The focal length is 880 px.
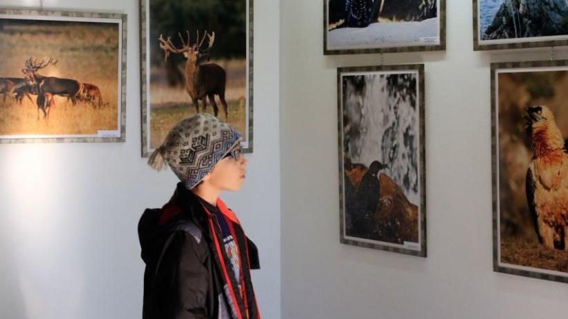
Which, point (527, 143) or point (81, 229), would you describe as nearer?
point (527, 143)

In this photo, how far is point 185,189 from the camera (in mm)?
3021

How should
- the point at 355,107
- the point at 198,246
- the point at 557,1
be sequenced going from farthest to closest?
the point at 355,107 > the point at 557,1 > the point at 198,246

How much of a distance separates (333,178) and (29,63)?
1656mm

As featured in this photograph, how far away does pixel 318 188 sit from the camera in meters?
4.72

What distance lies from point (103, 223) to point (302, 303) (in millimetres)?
1164

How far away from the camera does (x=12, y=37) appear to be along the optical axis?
434cm

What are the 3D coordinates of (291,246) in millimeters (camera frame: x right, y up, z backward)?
(43, -480, -4912)

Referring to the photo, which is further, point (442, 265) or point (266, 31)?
point (266, 31)

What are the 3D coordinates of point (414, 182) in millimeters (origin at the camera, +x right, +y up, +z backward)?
(612, -106, -4180)

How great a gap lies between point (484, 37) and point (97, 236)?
2204 mm

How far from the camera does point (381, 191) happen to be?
14.2 ft

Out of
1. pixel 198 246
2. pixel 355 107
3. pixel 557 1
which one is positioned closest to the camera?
pixel 198 246

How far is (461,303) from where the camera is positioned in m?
4.05

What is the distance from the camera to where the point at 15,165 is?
4.41 meters

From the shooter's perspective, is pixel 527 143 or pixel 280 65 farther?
pixel 280 65

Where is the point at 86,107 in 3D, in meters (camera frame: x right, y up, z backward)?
(-1.01, 0.27, -4.51)

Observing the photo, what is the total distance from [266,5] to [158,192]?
118 cm

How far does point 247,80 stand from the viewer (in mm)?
4827

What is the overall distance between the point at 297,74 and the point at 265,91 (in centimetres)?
21

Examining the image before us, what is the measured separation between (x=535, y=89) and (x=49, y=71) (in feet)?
7.70

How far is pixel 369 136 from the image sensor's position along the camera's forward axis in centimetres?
436

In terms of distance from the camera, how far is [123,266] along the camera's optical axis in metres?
4.68
